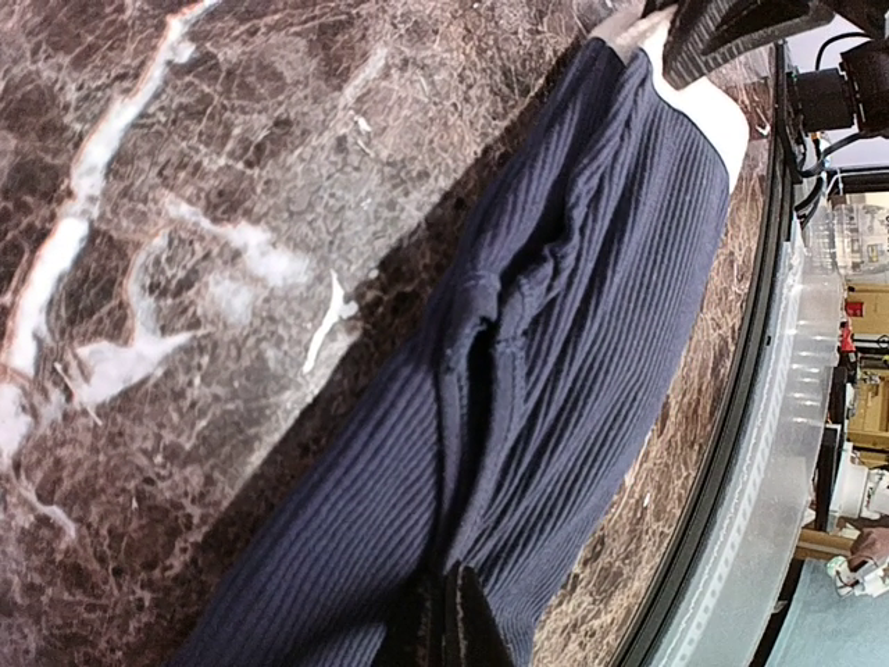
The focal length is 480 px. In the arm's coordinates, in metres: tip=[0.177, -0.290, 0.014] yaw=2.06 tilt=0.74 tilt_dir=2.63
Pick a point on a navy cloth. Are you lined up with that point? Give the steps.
Navy cloth: at (486, 452)
Going straight down, the gripper lands at: (428, 578)
Gap right in the picture ≈ 0.004 m
Gap up in the picture ≈ 0.032 m
Picture right, in the arm's axes = (cos(yaw), sin(yaw)) = (cos(2.06), sin(2.06)) = (-0.470, 0.883)
Picture up, in the arm's axes = (-sin(yaw), cos(yaw)) = (-0.883, -0.470)
Move = gap right × picture right + gap up × picture up = 0.004 × (-0.470, 0.883) + 0.032 × (-0.883, -0.470) = (-0.030, -0.012) m
New position = tip + move = (0.177, -0.290) + (-0.030, -0.012) = (0.147, -0.302) m
Length of the move = √((-0.030)² + (-0.012)²) = 0.032 m
Lined up (within 0.02 m)? 0.032 ≥ 0.02, so no
